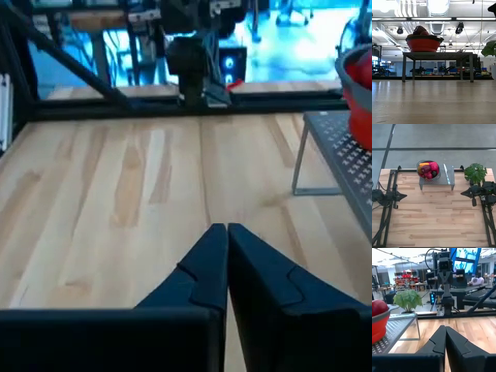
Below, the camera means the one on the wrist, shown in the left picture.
Between the surface at (76, 160) and the surface at (265, 86), the one more in the foreground is the surface at (76, 160).
Measured from the camera, the farther of the surface at (102, 210) and the surface at (238, 353) is the surface at (102, 210).
In the real scene, the surface at (27, 72) and the surface at (265, 86) are separated by 56.2 centimetres, point to point.
Along the camera's viewing axis, the surface at (27, 72) is 74.7 centimetres out.
The camera sees the surface at (178, 223) at a depth of 48.0 centimetres.
The estimated depth of the surface at (169, 24) from the camera is 50.3 centimetres.
